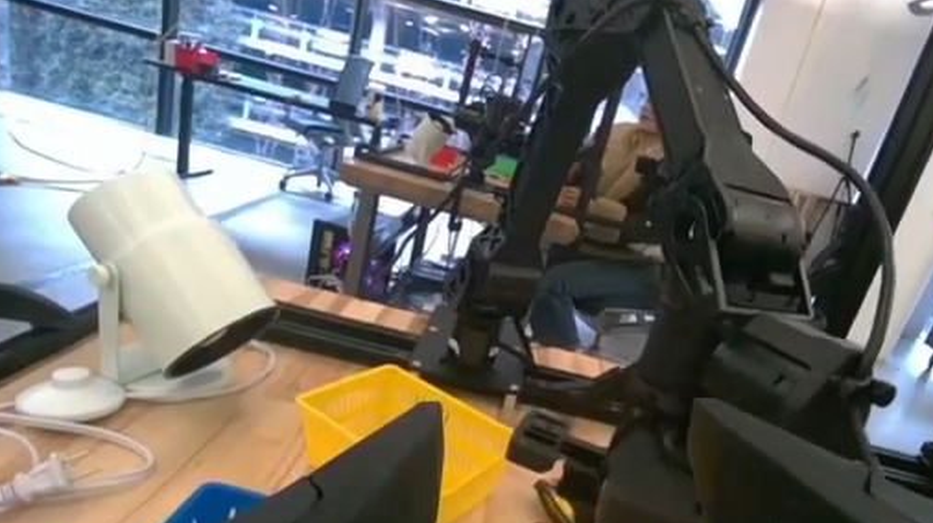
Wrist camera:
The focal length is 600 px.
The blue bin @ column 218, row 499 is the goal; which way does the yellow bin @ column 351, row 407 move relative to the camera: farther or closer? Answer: closer
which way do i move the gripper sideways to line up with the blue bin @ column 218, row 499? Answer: left
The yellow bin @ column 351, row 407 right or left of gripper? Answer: left
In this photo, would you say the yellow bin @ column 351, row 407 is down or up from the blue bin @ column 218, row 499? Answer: up
